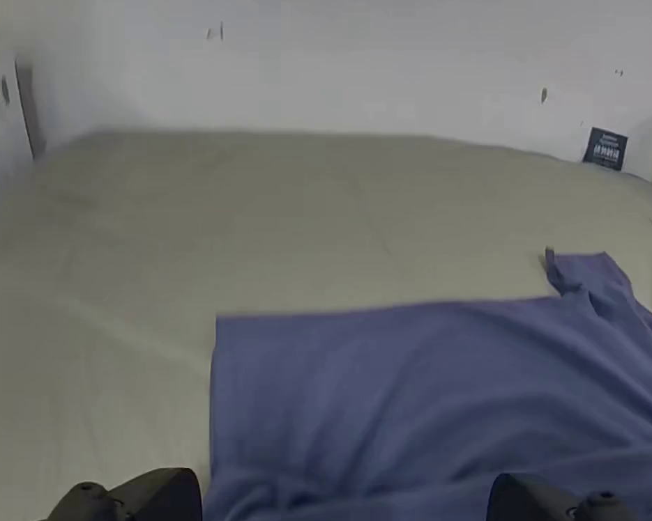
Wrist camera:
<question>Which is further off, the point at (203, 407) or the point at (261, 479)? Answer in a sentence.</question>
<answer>Seen from the camera, of the point at (203, 407) and the point at (261, 479) the further one is the point at (203, 407).</answer>
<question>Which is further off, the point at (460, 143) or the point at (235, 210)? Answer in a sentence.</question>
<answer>Seen from the camera, of the point at (460, 143) and the point at (235, 210) the further one is the point at (460, 143).</answer>
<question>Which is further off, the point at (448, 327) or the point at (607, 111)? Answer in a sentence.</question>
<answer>Seen from the camera, of the point at (448, 327) and the point at (607, 111) the further one is the point at (607, 111).</answer>
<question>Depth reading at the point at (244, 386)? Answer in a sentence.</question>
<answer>In camera coordinates, the point at (244, 386) has a depth of 0.334 m.</answer>
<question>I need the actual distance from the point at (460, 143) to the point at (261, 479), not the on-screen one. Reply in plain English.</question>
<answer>Straight-line distance, the point at (460, 143) to the point at (261, 479): 1.012 m.</answer>
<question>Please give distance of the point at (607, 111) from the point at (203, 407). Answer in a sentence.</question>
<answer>The Euclidean distance from the point at (607, 111) to the point at (203, 407) measures 1.431 m.</answer>
